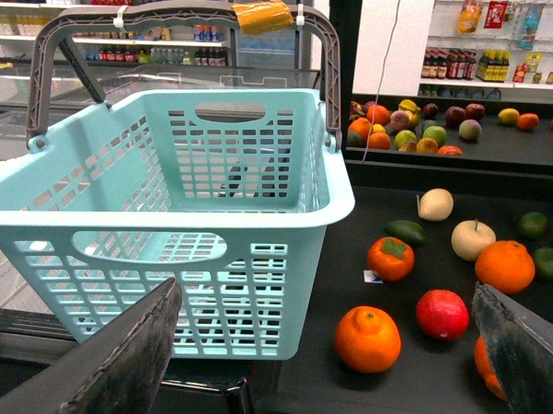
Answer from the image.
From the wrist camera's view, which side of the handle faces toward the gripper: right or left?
right
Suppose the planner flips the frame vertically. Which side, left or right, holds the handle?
left
